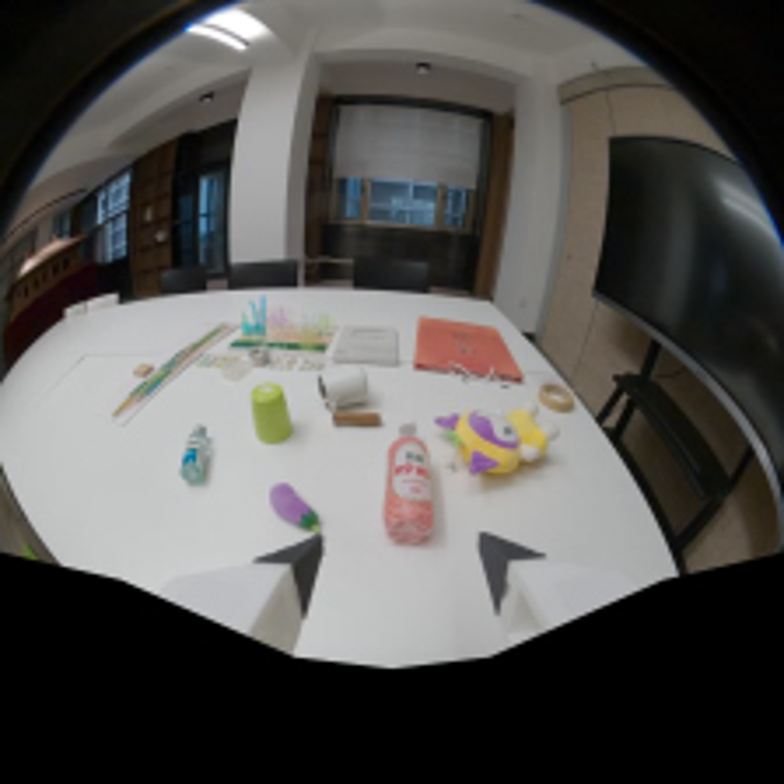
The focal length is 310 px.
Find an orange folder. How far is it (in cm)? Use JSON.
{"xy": [467, 348], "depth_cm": 88.6}
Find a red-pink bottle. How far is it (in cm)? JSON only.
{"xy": [411, 484], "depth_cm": 38.2}
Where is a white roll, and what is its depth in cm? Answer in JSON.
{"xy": [344, 386], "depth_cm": 57.6}
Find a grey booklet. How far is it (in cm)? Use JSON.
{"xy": [369, 344], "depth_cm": 85.0}
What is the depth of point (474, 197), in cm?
396.9
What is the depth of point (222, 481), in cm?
42.5
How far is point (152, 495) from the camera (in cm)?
36.6
